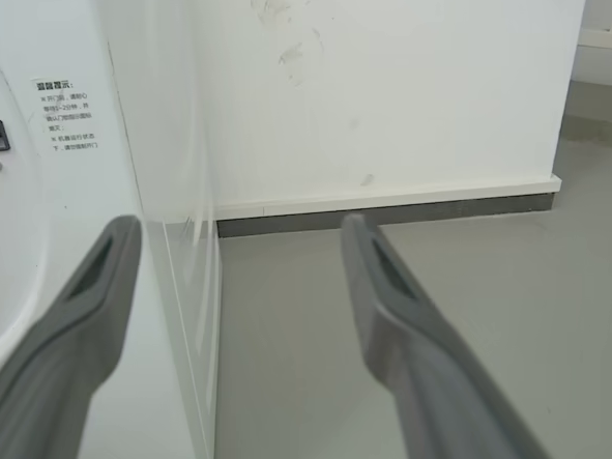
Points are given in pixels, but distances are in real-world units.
The spot at pixel (387,92) lies at a distance from the spot at pixel (302,227) of about 0.320 metres.
The spot at pixel (440,193) lies at a distance from the spot at pixel (505,293) of about 0.235 metres.
The spot at pixel (362,383) lies at a distance from the spot at pixel (402,180) of about 0.437 metres.
The camera is separated from the spot at pixel (387,92) by 0.944 metres.
Seen from the camera, the spot at pixel (402,180) lies at a depth of 1.042 metres.
The depth of the spot at pixel (440,193) is 1.052 metres.
The depth of the spot at pixel (302,227) is 1.084 metres.
From where the picture was taken, the spot at pixel (505,293) is about 0.917 metres away.
